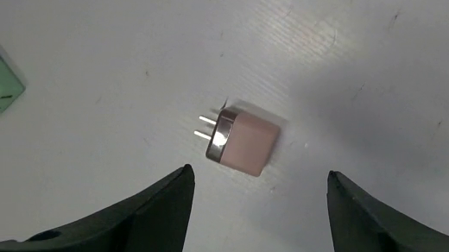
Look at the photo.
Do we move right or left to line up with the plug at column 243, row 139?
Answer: left
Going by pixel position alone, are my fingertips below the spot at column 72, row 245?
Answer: no
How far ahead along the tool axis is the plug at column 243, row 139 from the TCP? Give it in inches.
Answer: 3.0
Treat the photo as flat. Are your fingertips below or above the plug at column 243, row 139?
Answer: below
